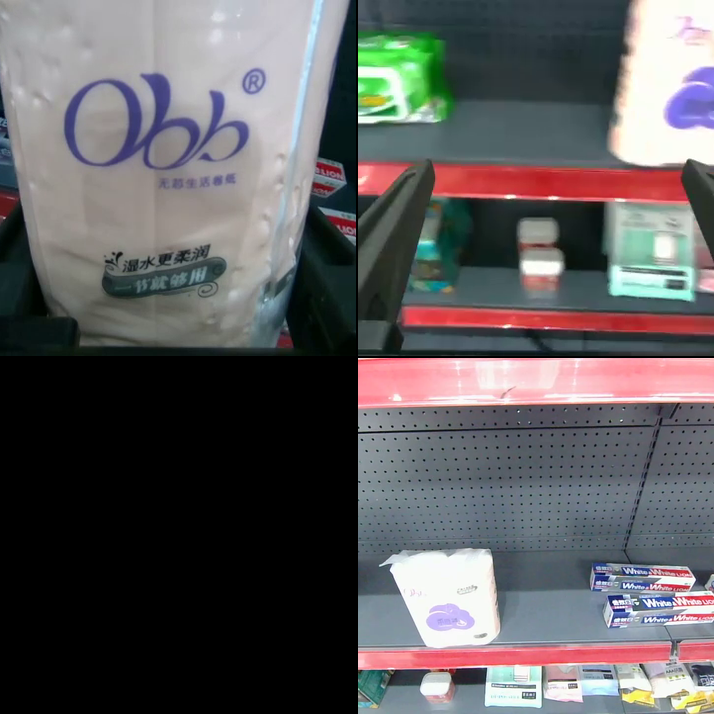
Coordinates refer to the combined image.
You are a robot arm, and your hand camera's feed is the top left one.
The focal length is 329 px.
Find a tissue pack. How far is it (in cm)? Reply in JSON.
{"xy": [153, 148], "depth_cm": 6.0}
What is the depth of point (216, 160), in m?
0.062
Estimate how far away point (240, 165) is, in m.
0.063
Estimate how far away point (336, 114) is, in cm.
54.4
